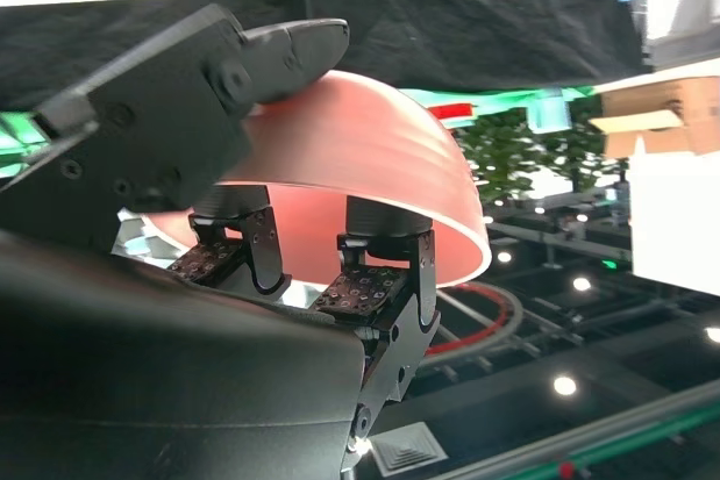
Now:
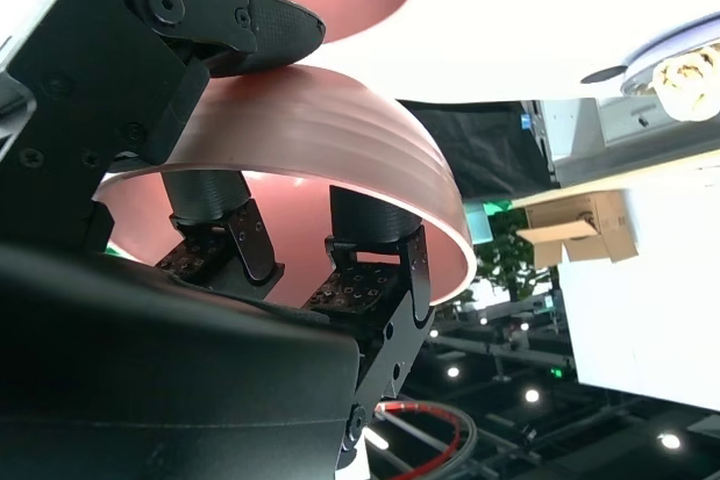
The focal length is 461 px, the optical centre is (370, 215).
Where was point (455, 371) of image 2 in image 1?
[506, 256]
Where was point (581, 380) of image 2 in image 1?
[635, 273]
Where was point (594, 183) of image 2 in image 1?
[690, 67]
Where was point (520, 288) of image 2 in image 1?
[583, 179]
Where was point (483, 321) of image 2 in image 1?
[539, 210]
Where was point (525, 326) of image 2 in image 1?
[583, 217]
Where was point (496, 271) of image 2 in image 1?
[559, 161]
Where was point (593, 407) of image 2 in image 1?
[643, 298]
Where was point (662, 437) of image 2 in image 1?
[710, 331]
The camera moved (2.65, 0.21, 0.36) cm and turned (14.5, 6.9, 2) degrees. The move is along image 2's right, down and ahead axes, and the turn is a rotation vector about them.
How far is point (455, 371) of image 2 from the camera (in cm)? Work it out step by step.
In image 1: (506, 256)
Lens distortion: small
Corrected for the turn = (506, 256) rotated by (-14.5, -6.9, -2) degrees = (456, 372)
Shift in x = 456 - 455 = 1 px, too small to triangulate
Estimated depth: about 550.9 cm
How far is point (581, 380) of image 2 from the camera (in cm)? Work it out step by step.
In image 1: (635, 273)
Lens distortion: small
Corrected for the turn = (635, 273) rotated by (-14.5, -6.9, -2) degrees = (583, 382)
Shift in x = 583 - 581 = 2 px, too small to triangulate
Estimated depth: about 259.9 cm
